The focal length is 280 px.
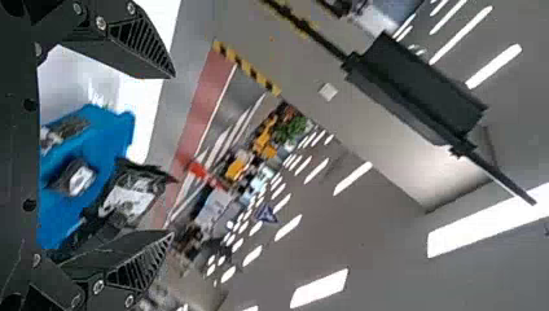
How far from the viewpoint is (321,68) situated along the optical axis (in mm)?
2385

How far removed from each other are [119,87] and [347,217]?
4.300 m

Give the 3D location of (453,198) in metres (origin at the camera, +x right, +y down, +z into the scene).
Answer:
(1.645, 0.409, 2.556)

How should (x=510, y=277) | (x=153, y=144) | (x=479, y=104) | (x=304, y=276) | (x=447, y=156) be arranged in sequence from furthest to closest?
(x=304, y=276) → (x=153, y=144) → (x=447, y=156) → (x=510, y=277) → (x=479, y=104)

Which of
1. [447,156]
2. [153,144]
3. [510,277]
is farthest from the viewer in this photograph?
[153,144]

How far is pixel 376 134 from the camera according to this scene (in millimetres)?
2522

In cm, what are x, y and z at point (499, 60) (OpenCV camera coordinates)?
(280.6, -118.0, 347.1)

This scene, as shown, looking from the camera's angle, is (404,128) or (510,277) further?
(404,128)

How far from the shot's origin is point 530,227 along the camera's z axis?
5.785 ft

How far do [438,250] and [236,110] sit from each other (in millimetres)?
4495

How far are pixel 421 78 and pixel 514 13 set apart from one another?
4.004m

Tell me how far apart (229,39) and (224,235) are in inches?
338.25

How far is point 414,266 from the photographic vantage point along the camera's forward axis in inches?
95.43

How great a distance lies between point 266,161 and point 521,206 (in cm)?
955.5

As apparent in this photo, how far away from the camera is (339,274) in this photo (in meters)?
3.466

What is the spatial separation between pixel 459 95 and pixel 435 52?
529.9 cm

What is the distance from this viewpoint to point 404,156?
2.523 m

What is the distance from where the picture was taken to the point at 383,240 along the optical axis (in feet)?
10.307

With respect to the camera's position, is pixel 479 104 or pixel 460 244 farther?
pixel 460 244

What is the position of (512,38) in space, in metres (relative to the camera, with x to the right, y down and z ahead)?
(3.082, -1.512, 3.609)

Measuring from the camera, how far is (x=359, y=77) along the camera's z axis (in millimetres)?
1612

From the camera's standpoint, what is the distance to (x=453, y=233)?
2252mm

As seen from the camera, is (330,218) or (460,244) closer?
(460,244)
